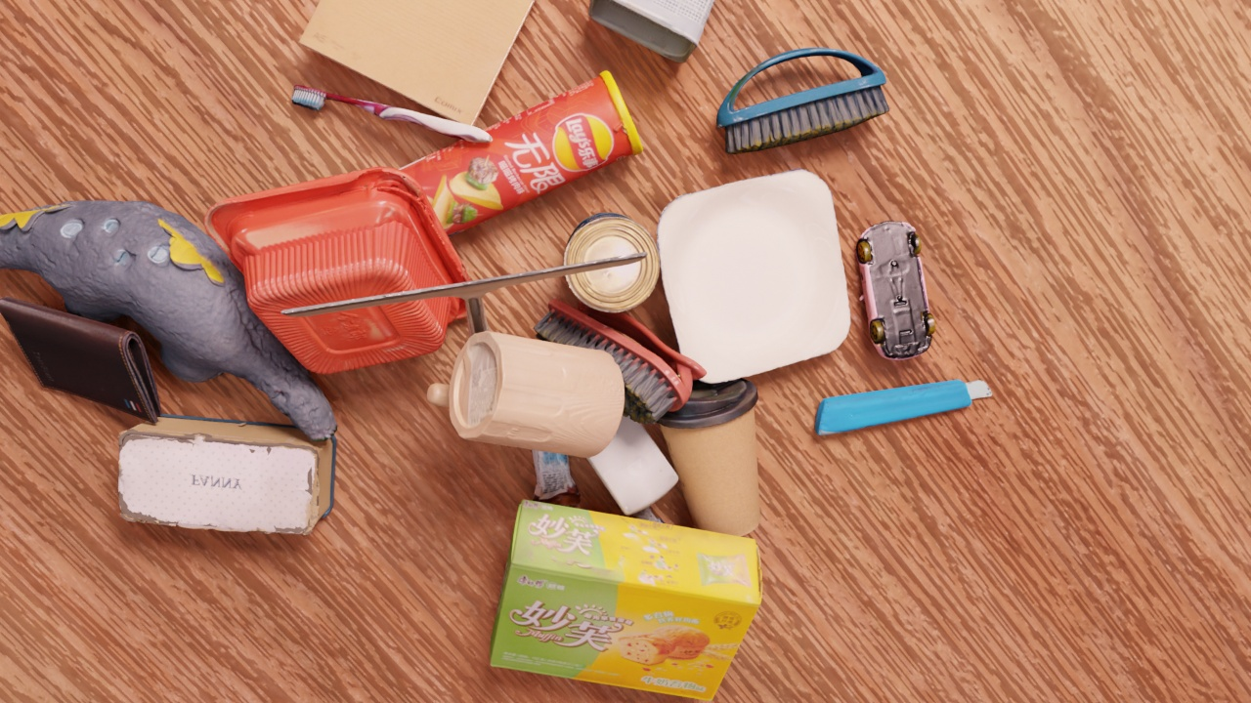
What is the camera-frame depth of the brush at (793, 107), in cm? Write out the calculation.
Edge pixels: (717, 120), (885, 76)
Real size across the line of sight ~ 14.4 cm
Size in the image = sqrt((885 - 717)**2 + (120 - 76)**2) = 174 px
Focal length ~ 900 px
Depth = focal length * real size / size in the image = 900 * 14.4 / 174 = 74.5 cm
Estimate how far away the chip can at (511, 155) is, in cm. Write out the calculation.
Edge pixels: (431, 202), (628, 108)
Real size across the line of sight ~ 17.9 cm
Size in the image = sqrt((628 - 431)**2 + (202 - 108)**2) = 218 px
Depth = focal length * real size / size in the image = 900 * 17.9 / 218 = 73.9 cm
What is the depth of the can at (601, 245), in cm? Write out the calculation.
Edge pixels: (609, 213), (609, 312)
Real size across the line of sight ~ 8.2 cm
Size in the image = 312 - 213 = 99 px
Depth = focal length * real size / size in the image = 900 * 8.2 / 99 = 74.5 cm
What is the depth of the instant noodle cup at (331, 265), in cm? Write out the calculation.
Edge pixels: (246, 293), (455, 249)
Real size across the line of sight ~ 16.5 cm
Size in the image = sqrt((455 - 246)**2 + (293 - 249)**2) = 214 px
Depth = focal length * real size / size in the image = 900 * 16.5 / 214 = 69.4 cm
